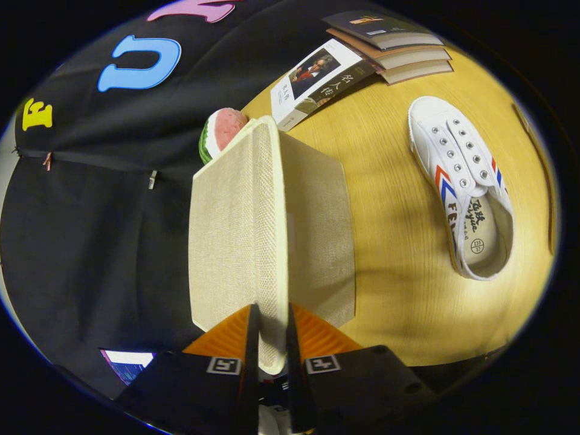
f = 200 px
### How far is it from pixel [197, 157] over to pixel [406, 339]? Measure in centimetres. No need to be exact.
113 centimetres or so.

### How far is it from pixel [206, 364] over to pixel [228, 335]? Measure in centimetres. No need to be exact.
3 centimetres or so.

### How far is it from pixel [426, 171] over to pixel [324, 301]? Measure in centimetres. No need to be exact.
21 centimetres or so.

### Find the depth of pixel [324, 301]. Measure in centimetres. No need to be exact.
Depth: 20 centimetres.

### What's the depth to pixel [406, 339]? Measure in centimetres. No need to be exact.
It's roughly 19 centimetres from the lens.

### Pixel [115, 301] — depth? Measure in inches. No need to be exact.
23 inches, roughly.

